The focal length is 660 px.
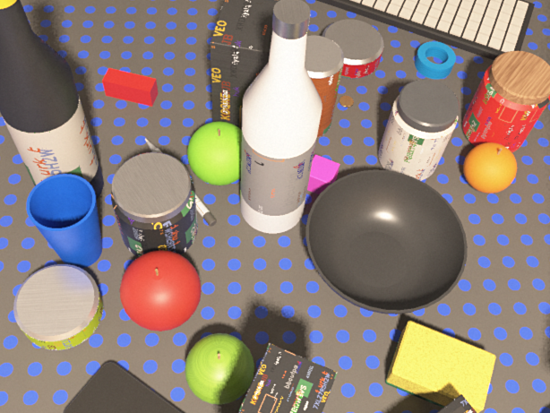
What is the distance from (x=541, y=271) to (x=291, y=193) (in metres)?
0.31

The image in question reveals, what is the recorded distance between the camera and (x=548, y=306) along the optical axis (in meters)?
0.74

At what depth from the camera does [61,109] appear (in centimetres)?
62.6

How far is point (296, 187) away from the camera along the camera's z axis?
692 millimetres

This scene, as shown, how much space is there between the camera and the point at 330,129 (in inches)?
33.42

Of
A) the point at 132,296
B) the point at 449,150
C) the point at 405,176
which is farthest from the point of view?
the point at 449,150

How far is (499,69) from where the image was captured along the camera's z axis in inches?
30.20

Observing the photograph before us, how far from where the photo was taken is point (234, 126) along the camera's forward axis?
76.4 centimetres

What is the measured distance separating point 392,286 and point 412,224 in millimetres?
80

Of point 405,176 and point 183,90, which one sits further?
point 183,90

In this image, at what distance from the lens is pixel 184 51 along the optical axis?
90.5 centimetres

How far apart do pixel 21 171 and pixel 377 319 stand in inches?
17.87

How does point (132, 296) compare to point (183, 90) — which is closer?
point (132, 296)

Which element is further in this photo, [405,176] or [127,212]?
[405,176]

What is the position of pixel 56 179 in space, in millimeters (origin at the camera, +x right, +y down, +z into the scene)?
(-222, -27, 669)

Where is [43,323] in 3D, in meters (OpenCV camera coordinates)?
(-0.231, 0.117, 0.656)

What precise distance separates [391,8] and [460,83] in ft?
0.50

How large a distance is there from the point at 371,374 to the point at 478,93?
36.5 cm

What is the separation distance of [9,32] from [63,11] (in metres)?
0.41

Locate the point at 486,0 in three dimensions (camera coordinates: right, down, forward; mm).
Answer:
(314, -305, 970)

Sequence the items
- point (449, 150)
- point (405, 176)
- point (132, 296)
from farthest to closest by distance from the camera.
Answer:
point (449, 150)
point (405, 176)
point (132, 296)

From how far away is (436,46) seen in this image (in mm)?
912

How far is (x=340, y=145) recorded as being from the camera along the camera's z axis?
836 millimetres
